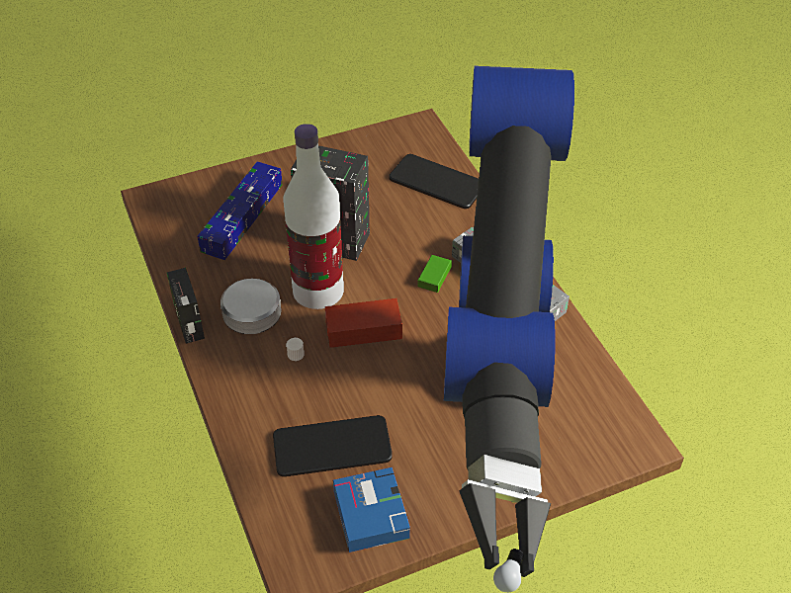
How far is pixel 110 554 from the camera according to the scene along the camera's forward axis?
2.28m

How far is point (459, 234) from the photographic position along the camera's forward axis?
1641mm

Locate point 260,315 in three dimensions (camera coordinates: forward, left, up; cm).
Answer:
(148.0, 19.1, -2.7)

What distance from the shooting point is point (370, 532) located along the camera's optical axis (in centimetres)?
125.8

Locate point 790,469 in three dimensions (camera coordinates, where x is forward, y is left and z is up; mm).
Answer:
(2426, -916, -402)

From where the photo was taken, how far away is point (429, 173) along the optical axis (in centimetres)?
172.5

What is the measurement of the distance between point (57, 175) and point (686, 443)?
1.94 metres

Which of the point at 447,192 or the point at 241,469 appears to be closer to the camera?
the point at 241,469

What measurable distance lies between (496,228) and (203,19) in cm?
280.5

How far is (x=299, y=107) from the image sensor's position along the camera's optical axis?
332.7 centimetres

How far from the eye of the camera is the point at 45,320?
8.940ft

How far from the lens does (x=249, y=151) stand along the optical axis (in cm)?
318.1

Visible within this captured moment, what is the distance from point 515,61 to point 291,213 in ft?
7.41

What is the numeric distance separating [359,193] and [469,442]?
58.2 centimetres

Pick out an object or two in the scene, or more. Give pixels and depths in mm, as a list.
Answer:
- box (185,305): 1435 mm
- bottle (312,226): 1411 mm

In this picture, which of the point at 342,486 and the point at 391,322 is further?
the point at 391,322

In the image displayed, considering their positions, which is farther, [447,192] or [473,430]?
[447,192]

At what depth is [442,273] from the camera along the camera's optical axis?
156.1cm
